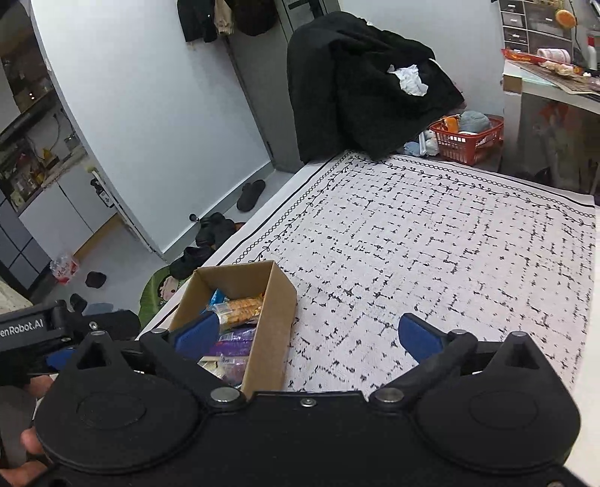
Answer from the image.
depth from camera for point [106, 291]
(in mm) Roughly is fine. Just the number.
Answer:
1413
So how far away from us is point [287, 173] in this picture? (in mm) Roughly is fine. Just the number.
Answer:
1716
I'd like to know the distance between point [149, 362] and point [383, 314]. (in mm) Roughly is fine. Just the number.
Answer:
336
